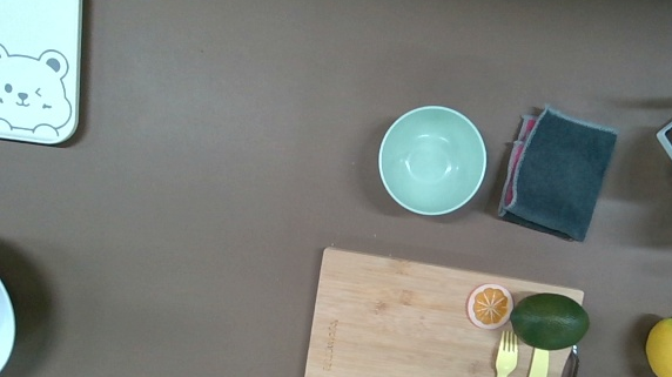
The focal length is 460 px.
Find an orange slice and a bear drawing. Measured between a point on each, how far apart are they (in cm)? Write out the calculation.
Orange slice: at (489, 302), depth ≈ 56.3 cm
Bear drawing: at (35, 105), depth ≈ 54.9 cm
Difference across the image ≈ 60.6 cm
Depth difference = 56.3 - 54.9 = 1.4 cm
Straight-line distance = sqrt(difference across the image^2 + depth difference^2) = sqrt(60.6^2 + 1.4^2) = 60.6 cm
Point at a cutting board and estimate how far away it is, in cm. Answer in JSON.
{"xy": [401, 372], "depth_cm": 58.0}
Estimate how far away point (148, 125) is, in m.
0.556
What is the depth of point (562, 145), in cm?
54.3
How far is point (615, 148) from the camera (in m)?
0.558
